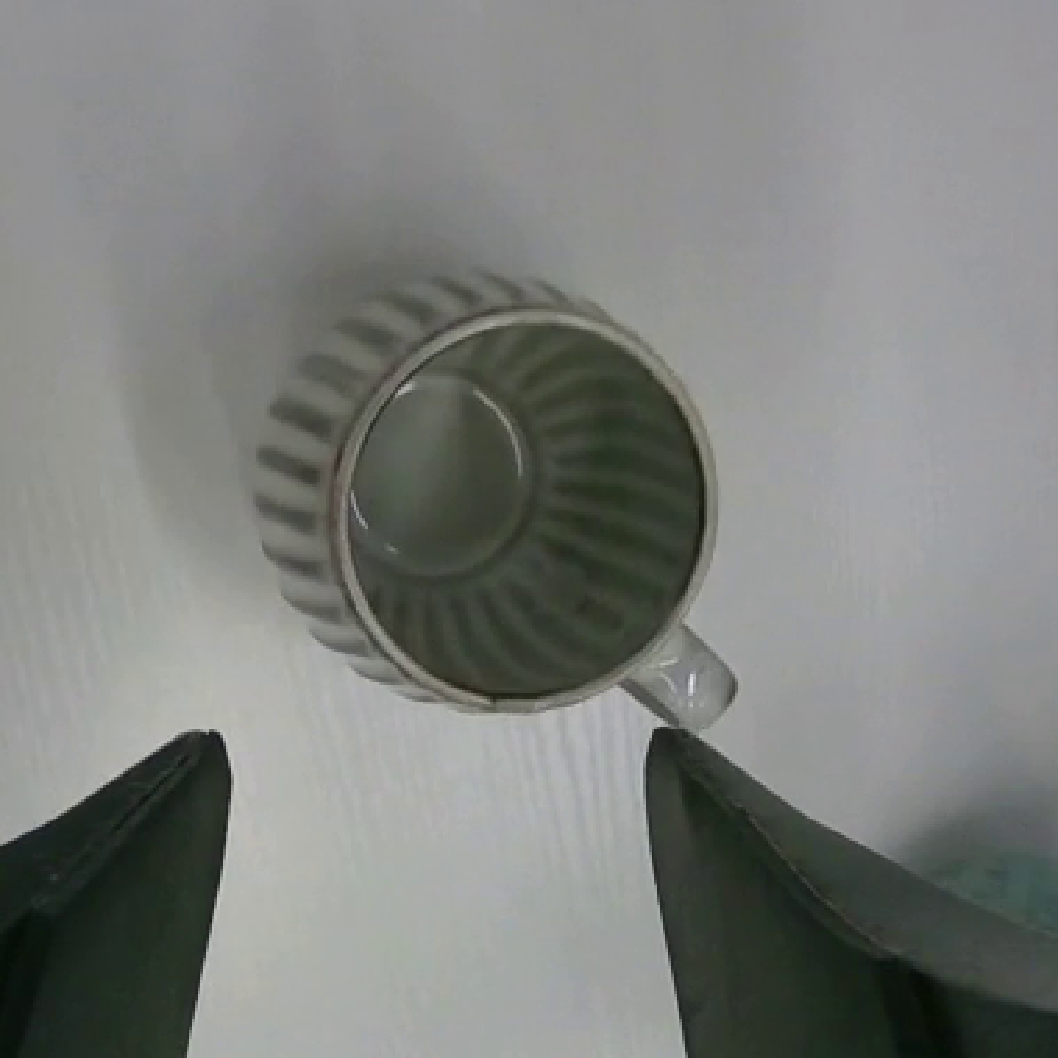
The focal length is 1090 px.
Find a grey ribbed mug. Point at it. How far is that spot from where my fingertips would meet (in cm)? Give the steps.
Where the fingertips would meet: pixel (433, 760), depth ≈ 14.9 cm
Grey ribbed mug: pixel (488, 471), depth ≈ 30.1 cm
Ahead = object depth - fingertip depth = 30.1 - 14.9 = 15.2 cm
Right of the fingertips ≈ 1.6 cm
Down from the fingertips ≈ -6.0 cm
Straight-line distance = √(ahead² + right² + down²) = √(15.2² + 1.6² + (-6.0)²) = 16.4 cm
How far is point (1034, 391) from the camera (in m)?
0.351
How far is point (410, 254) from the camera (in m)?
0.285
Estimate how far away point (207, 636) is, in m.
0.291
